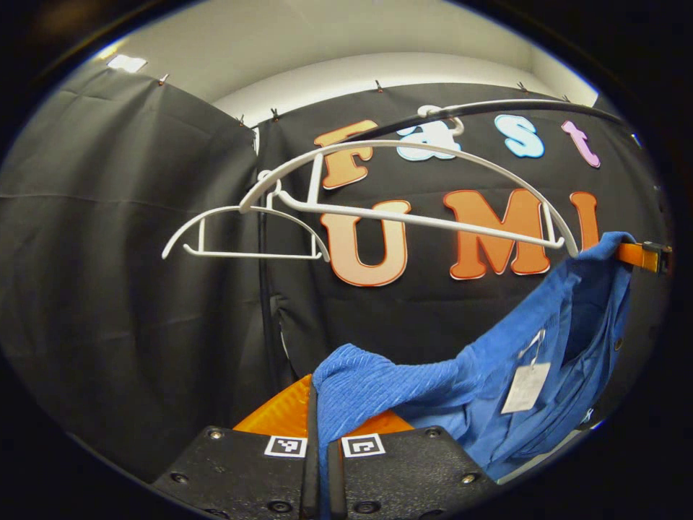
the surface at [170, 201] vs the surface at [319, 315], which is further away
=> the surface at [319, 315]
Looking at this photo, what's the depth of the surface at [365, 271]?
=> 81.5 centimetres
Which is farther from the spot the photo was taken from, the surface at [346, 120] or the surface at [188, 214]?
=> the surface at [346, 120]
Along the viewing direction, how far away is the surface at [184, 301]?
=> 55.3 centimetres
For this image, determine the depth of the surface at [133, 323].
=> 36.5 centimetres
